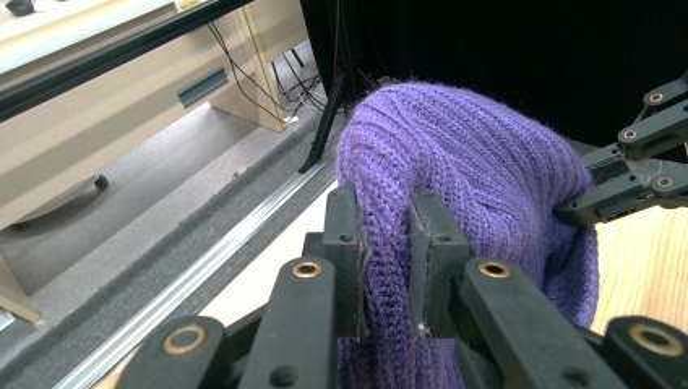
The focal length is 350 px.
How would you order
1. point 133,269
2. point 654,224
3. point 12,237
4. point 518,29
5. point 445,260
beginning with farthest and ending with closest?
1. point 12,237
2. point 133,269
3. point 518,29
4. point 654,224
5. point 445,260

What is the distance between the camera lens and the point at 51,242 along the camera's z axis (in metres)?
1.367

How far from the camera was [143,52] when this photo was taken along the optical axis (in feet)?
2.648

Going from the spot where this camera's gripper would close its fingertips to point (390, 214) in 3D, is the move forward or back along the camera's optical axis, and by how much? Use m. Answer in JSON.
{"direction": "back", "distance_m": 0.019}

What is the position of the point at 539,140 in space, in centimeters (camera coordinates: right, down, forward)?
(8.7, -2.4, 15.6)

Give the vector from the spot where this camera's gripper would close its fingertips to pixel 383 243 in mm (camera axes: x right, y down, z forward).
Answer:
(1, 5, -22)

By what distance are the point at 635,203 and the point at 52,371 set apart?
1387 millimetres

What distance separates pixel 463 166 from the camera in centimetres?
12.3

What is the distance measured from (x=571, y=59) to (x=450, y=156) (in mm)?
1243

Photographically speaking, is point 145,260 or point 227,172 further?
point 227,172

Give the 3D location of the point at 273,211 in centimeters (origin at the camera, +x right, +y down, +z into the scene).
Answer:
(-26.5, 6.2, 131.5)

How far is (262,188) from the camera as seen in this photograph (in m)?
1.402

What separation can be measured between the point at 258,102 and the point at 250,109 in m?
0.100

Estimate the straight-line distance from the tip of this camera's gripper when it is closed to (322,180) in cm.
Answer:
128.9

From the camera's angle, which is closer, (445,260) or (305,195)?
(445,260)

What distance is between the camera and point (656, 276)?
0.359 m

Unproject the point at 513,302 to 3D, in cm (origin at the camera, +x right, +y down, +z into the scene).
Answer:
(2.9, 1.9, 6.1)

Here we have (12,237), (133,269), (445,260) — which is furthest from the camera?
(12,237)

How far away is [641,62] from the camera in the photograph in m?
0.977

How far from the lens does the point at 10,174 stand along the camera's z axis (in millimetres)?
962

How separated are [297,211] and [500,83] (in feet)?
2.911

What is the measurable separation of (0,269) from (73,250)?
0.676 ft

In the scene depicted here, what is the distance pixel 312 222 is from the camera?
18.78 inches

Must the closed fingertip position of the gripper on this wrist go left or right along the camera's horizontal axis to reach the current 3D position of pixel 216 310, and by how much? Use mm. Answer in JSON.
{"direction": "left", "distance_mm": 157}

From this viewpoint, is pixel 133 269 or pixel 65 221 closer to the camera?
pixel 133 269

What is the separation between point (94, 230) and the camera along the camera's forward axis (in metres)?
1.373

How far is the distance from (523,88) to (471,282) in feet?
4.583
